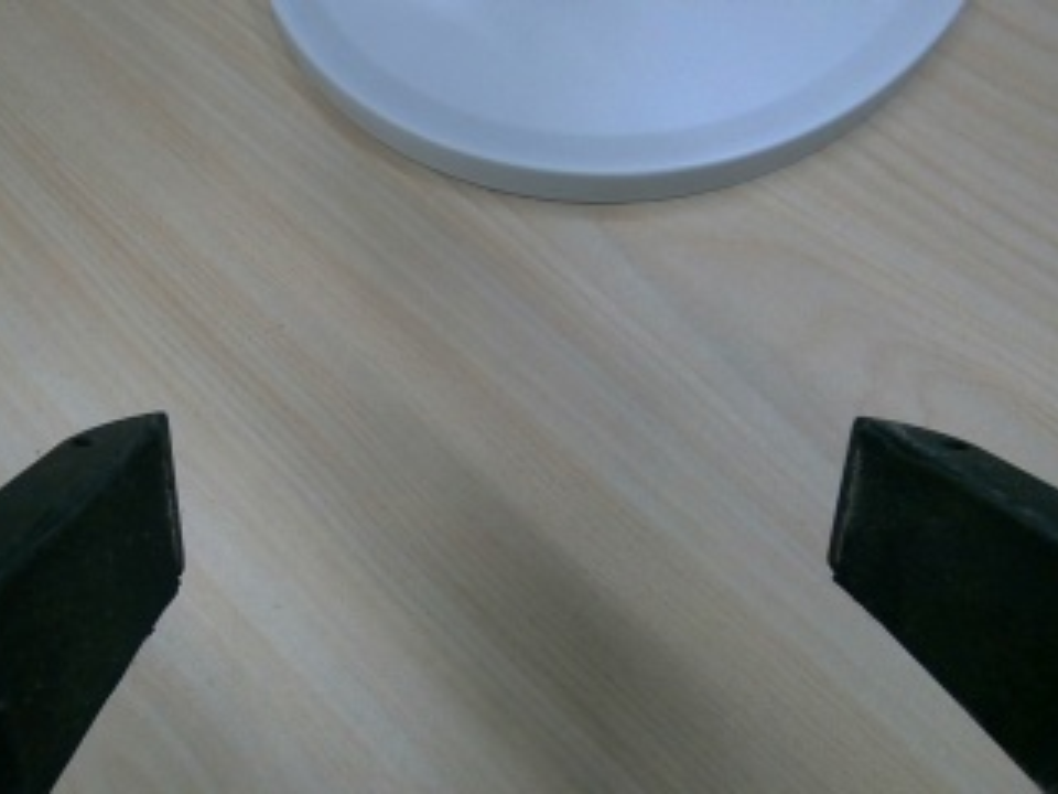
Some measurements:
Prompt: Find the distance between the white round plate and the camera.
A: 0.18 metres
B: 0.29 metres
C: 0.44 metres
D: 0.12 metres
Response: A

